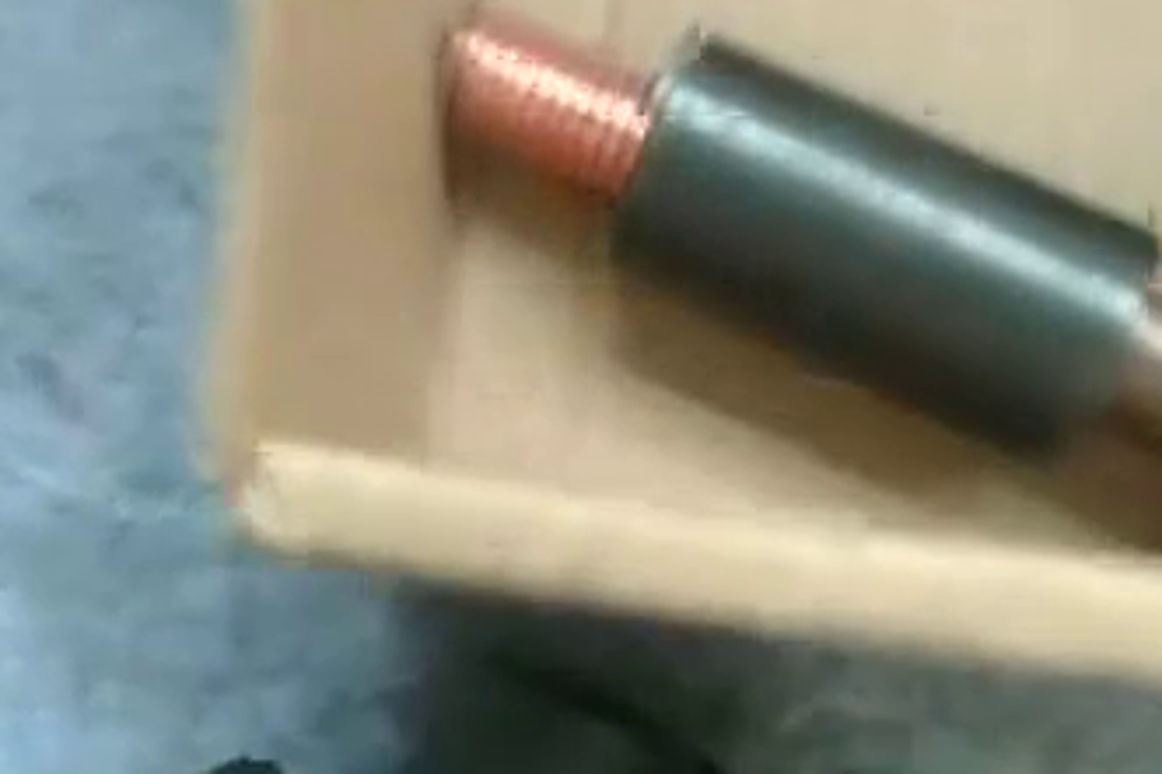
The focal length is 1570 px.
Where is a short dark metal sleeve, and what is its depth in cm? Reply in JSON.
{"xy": [936, 278], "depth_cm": 10.6}
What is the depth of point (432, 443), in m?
0.121
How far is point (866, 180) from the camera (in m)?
0.106
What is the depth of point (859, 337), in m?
0.110
